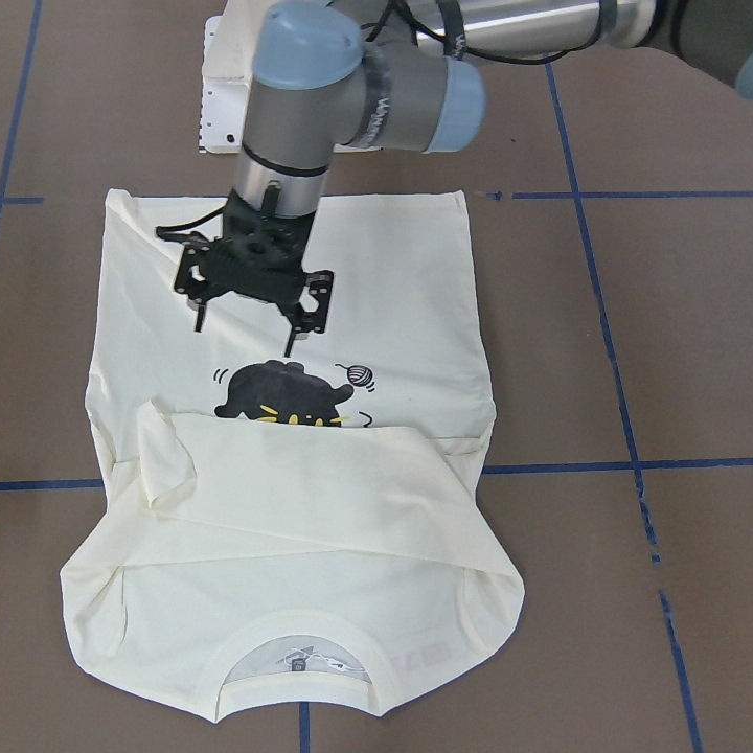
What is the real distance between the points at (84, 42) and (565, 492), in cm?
96.1
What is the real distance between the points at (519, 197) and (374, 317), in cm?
29.0
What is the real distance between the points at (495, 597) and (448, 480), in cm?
13.4
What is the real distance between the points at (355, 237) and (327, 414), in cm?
26.1
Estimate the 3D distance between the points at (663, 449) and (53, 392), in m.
0.74
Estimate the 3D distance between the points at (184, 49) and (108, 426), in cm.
62.6
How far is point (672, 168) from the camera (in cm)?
105.9
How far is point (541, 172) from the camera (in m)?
1.04
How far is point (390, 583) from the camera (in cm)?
78.5
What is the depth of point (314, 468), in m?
0.83
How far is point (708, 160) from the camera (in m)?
1.06
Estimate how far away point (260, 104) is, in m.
0.55
